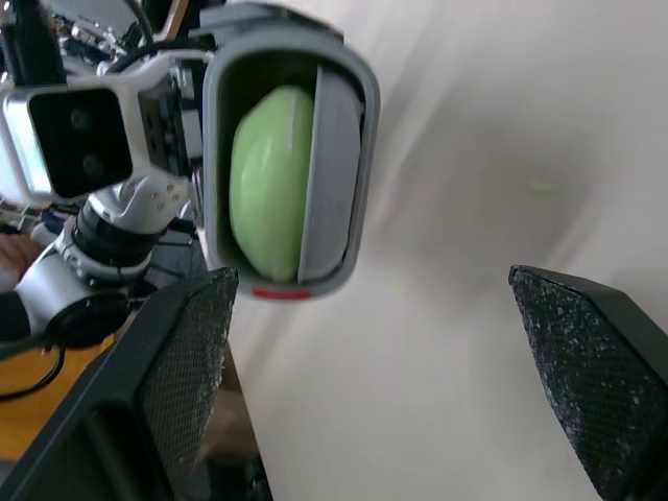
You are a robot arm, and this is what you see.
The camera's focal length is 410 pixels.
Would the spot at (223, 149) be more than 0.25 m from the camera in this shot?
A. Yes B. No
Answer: B. No
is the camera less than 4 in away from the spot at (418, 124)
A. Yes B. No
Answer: B. No
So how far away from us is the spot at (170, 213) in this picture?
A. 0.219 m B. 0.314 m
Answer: B. 0.314 m
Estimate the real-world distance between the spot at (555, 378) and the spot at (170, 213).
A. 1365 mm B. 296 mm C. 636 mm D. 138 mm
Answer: B. 296 mm
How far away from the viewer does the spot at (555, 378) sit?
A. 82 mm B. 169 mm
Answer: A. 82 mm
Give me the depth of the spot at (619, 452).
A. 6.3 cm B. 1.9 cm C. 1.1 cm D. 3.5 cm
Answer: A. 6.3 cm
